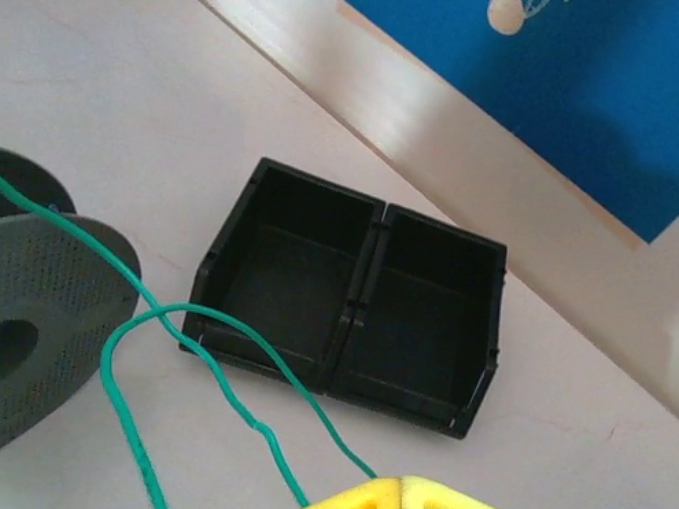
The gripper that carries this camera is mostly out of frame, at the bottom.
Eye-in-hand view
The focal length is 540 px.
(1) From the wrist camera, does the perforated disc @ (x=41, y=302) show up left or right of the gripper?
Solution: left
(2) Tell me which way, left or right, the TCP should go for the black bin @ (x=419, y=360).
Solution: right
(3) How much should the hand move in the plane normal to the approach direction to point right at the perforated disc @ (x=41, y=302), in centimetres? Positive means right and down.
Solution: -20.5, 6.0
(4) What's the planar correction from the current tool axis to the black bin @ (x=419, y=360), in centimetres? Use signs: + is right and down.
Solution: 1.9, 19.4
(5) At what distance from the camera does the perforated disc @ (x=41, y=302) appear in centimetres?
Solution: 30.6
